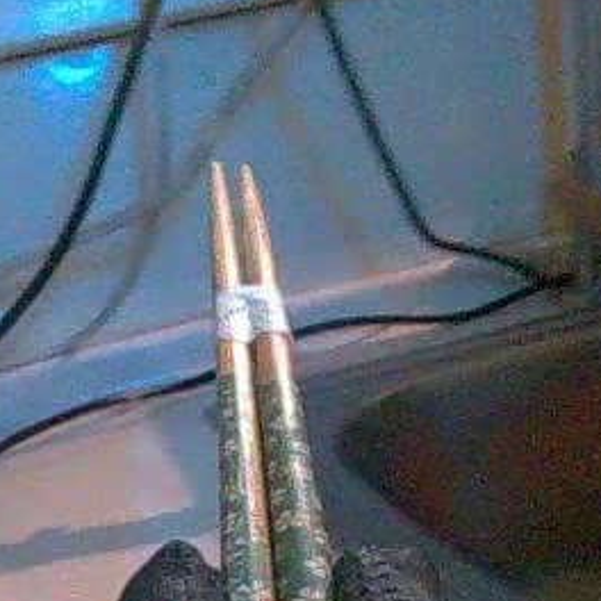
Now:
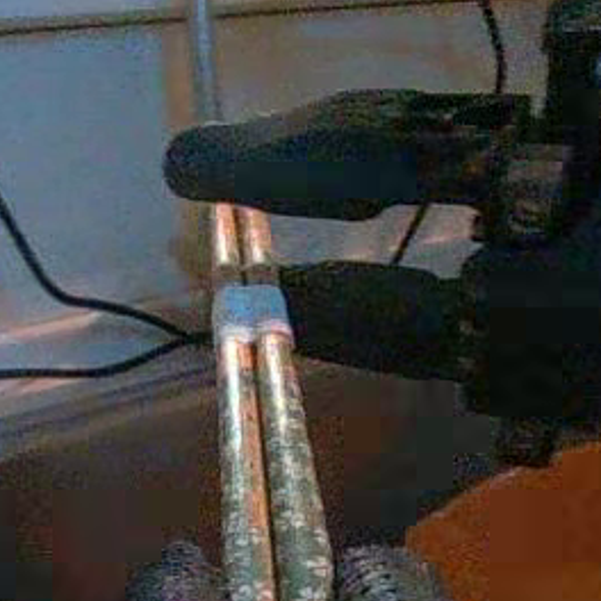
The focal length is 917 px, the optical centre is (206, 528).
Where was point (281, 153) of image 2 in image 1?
moved
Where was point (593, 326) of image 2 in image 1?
out of view
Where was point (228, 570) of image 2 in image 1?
on the gripper
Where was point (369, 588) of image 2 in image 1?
on the gripper
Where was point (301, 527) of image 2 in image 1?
on the gripper
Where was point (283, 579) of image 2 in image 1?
on the gripper
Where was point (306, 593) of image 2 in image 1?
on the gripper
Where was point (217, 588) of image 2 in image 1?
on the gripper
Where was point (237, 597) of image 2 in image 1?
on the gripper
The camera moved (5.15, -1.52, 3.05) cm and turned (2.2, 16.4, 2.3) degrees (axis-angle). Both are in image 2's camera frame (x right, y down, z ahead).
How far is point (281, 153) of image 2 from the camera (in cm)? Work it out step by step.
Match in image 1: it moved, so can't triangulate
Depth ~ 19.3 cm
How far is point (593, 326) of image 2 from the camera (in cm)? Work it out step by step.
Match in image 1: out of view, so can't triangulate
Depth ~ 15.4 cm
